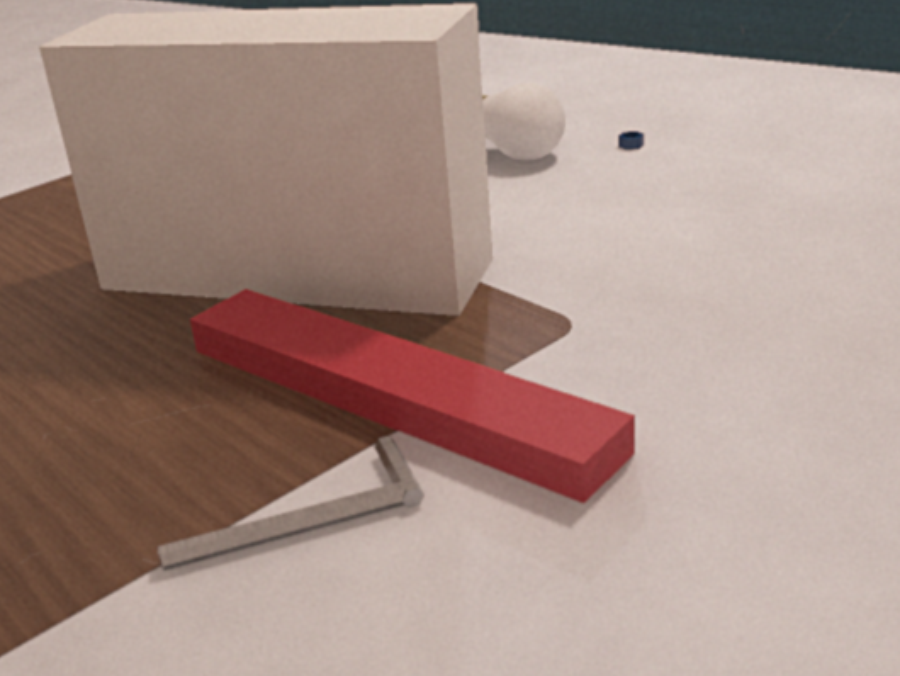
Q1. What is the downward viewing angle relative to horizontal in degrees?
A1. 29

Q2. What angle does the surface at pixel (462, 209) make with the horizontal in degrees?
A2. 90

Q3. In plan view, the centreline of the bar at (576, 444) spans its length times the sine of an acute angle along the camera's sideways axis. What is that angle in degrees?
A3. 50

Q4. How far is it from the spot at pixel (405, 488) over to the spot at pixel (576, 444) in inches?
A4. 1.6

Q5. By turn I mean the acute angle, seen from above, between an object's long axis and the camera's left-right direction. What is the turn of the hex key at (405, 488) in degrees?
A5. 20

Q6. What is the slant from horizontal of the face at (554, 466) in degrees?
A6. 90

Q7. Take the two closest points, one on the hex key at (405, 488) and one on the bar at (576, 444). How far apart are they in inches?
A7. 0.3

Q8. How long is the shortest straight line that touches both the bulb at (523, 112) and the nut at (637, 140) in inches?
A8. 0.9

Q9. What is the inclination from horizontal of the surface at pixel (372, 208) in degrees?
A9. 90

